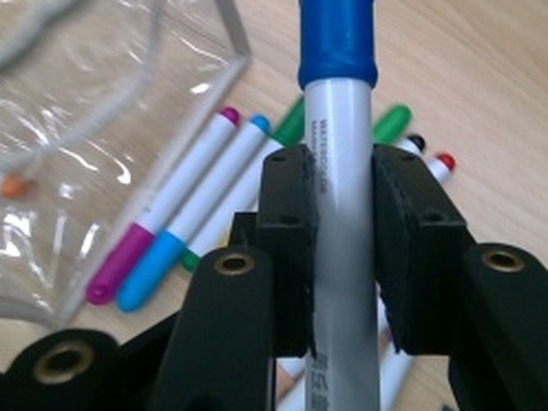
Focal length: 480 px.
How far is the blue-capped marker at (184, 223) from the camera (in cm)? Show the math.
Actual size ≈ 13.3 cm
Opposite edges: (122, 310), (262, 116)
Apparent size = √((262 − 122)² + (310 − 116)²) = 239 px
Distance from the camera = focal length × actual size ÷ apparent size = 480 × 13.3 ÷ 239 = 26.7 cm
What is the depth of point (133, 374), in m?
0.064
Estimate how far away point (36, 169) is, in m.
0.290
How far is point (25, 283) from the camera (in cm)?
26.7
